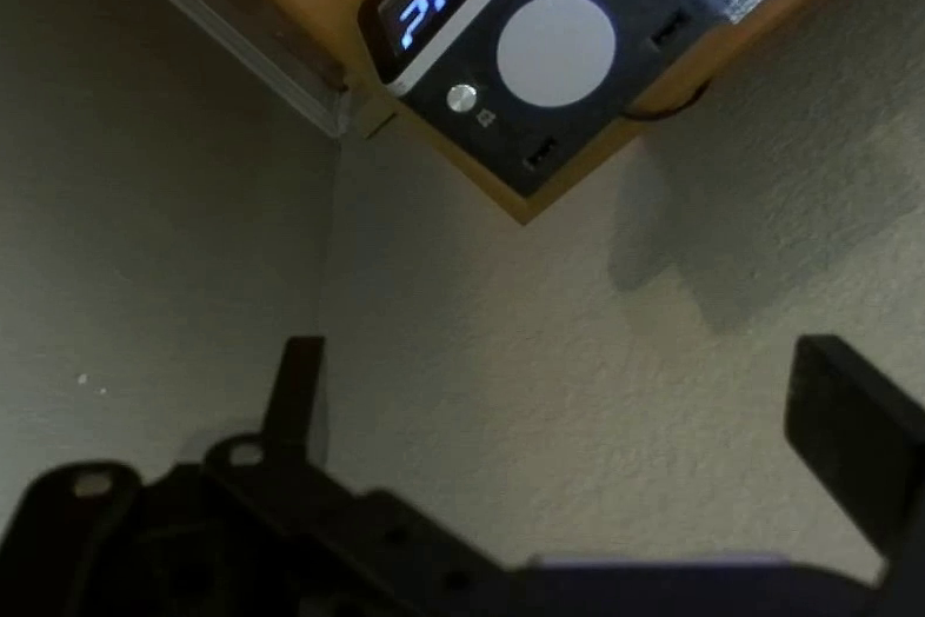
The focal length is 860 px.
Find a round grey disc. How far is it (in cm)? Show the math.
Location: (559, 31)
Edges: (497, 50), (614, 50)
Span in the image = 614 − 497 = 117 px
Actual span ≈ 3.9 cm
Distance = focal length × actual span ÷ span in the image = 860 × 3.9 ÷ 117 = 28.7 cm
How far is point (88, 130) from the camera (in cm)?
62.2
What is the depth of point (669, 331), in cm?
41.5
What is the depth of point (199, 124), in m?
0.75
